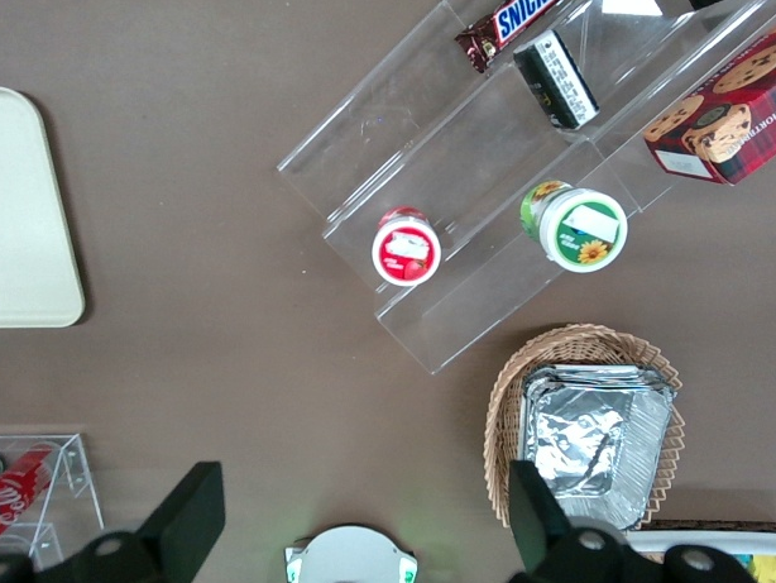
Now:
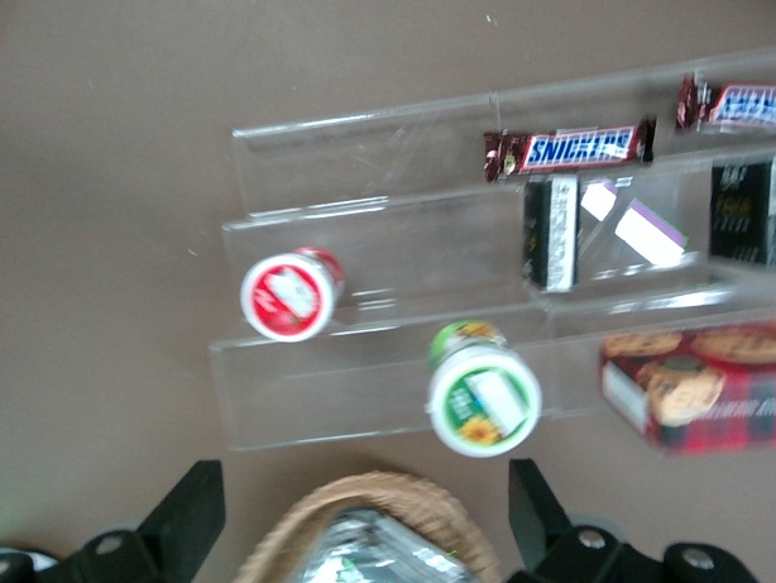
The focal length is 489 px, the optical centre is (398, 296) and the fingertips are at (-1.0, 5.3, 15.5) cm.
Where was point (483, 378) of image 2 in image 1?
[573, 216]
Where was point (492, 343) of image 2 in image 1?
[564, 190]
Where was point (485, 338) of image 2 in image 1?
[557, 190]
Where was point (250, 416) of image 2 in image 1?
[427, 346]
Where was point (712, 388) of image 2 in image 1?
[743, 114]
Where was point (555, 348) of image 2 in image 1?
[610, 161]
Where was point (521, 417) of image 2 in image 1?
[615, 225]
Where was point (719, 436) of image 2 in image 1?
[768, 143]
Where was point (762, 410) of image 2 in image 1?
out of view
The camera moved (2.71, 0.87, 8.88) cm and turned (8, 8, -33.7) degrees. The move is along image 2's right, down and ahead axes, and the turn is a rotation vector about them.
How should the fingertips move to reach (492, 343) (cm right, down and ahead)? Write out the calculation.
Same point in image 1: (564, 190)
Lens distortion: small, but the parallax is too slight for a reliable depth
Depth ≈ 27.9 cm
Right of the camera = (x − centre x) × depth ÷ focal length = (492 − 398) × 27.9 ÷ 489 = 5.4 cm
Down from the camera = (y − centre y) × depth ÷ focal length = (343 − 296) × 27.9 ÷ 489 = 2.7 cm
Offset = (right, down, depth) − fingertips = (5.4, 2.7, 27.9) − (-1.0, 5.3, 15.5) = (6.4, -2.6, 12.4) cm
Between the fingers? no
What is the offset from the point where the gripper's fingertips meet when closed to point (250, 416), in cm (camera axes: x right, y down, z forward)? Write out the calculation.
Same point in image 1: (427, 346)
Lens distortion: small
Corrected for the turn = (427, 346) rotated by (-8, -8, 33.7) degrees = (309, 401)
Shift in x = 309 − 250 = 59 px
Pixels from centre = 309 − 398 = -89 px
Depth = (focal length × move right − pixels from centre × move ahead) ÷ shift = (489 × 2.71 − (-89) × 8.88) ÷ 59 = (1325.19 − (-790.32)) ÷ 59 = 2115.51 ÷ 59 = 35.9 cm
Right of the camera = (x − centre x) × depth ÷ focal length = (250 − 398) × 35.9 ÷ 489 = -10.9 cm
Down from the camera = (y − centre y) × depth ÷ focal length = (416 − 296) × 35.9 ÷ 489 = 8.8 cm
Offset = (right, down, depth) − fingertips = (-10.9, 8.8, 35.9) − (-1.0, 5.3, 15.5) = (-9.9, 3.5, 20.4) cm
Between the fingers? no
